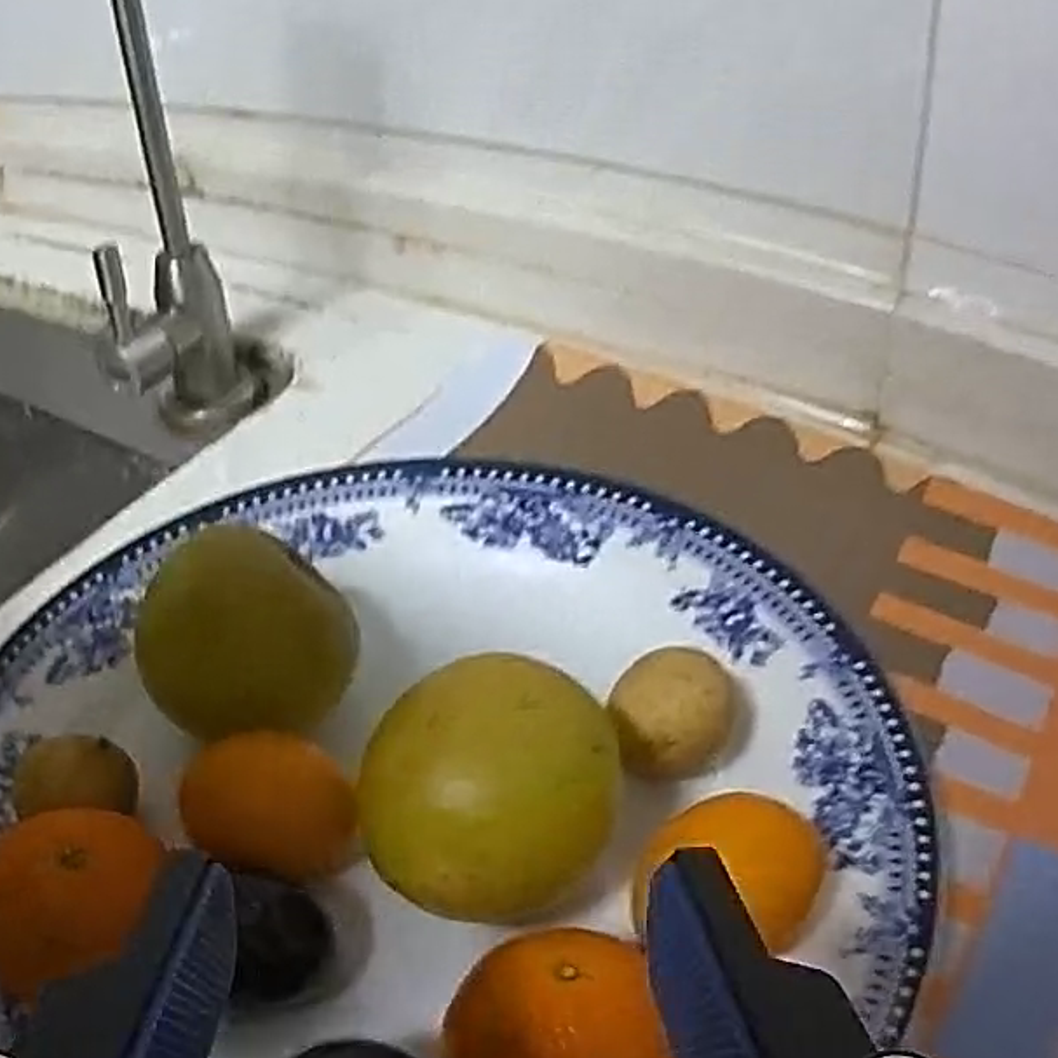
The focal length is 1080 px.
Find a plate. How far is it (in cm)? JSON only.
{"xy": [574, 570], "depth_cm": 26.8}
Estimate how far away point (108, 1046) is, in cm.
8.4
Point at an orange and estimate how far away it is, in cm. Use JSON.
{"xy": [555, 1043], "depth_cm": 15.4}
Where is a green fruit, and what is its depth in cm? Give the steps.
Location: (487, 790)
Edges: (463, 917), (515, 654)
Span in the image = √((515 - 463)² + (917 - 654)²) = 268 px
Real span ≈ 4.8 cm
Depth = focal length · real span / span in the image = 1080 · 4.8 / 268 = 19.3 cm
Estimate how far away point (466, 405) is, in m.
0.34
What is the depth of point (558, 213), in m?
0.35
